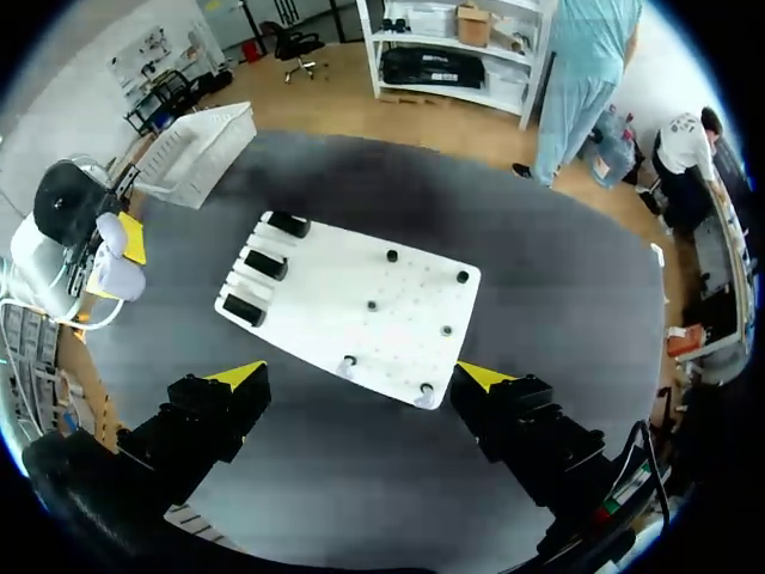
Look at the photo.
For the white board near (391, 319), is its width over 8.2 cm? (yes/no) yes
